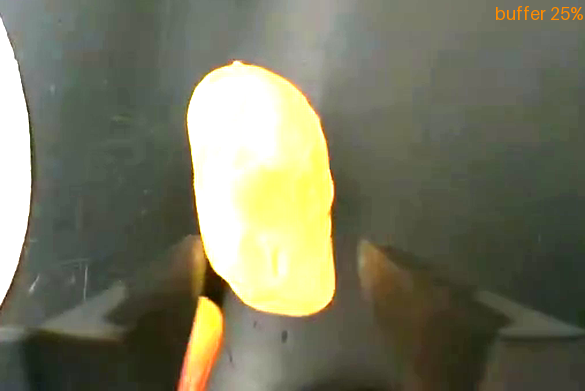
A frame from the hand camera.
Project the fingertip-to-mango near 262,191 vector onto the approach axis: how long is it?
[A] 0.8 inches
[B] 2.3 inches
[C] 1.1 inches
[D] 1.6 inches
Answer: [D] 1.6 inches
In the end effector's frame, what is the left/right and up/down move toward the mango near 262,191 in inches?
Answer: left: 0.2 inches, up: 0.2 inches
